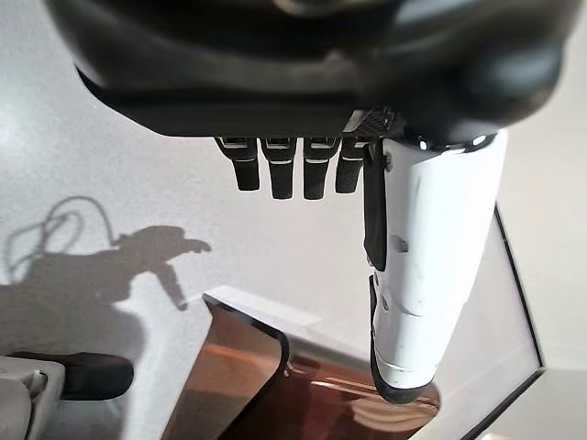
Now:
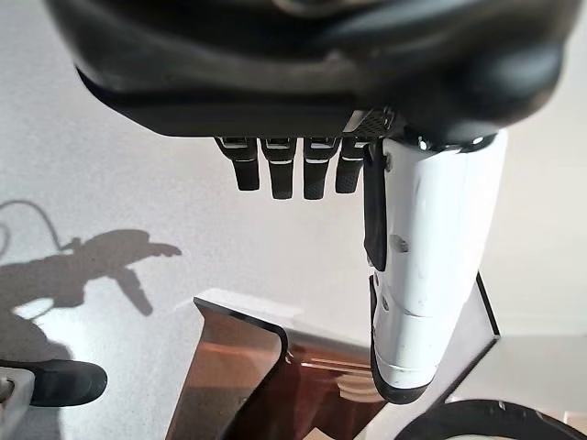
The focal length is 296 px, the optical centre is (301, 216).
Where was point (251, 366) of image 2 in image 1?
[258, 374]
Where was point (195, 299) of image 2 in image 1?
[204, 295]
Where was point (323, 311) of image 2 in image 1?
[342, 322]
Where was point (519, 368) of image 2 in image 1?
[568, 409]
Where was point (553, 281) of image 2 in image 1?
out of view
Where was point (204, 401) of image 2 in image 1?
[205, 408]
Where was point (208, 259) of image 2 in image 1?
[221, 255]
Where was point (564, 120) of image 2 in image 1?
out of view
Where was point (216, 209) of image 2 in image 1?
[233, 203]
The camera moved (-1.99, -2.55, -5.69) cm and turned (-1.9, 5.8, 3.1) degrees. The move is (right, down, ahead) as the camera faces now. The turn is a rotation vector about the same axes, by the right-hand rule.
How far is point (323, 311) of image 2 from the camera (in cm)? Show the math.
Match in image 1: (342, 322)
Lens distortion: small
With the camera's turn undone = (342, 322) rotated by (1.9, -5.8, -3.1) degrees = (317, 309)
Disparity in x = 317 − 323 = -6 px, too small to triangulate
Depth ≈ 86.5 cm
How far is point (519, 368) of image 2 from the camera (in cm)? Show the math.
Match in image 1: (568, 409)
Lens distortion: small
With the camera's turn undone = (568, 409) rotated by (1.9, -5.8, -3.1) degrees = (522, 368)
Disparity in x = 522 − 519 = 3 px, too small to triangulate
Depth ≈ 121.6 cm
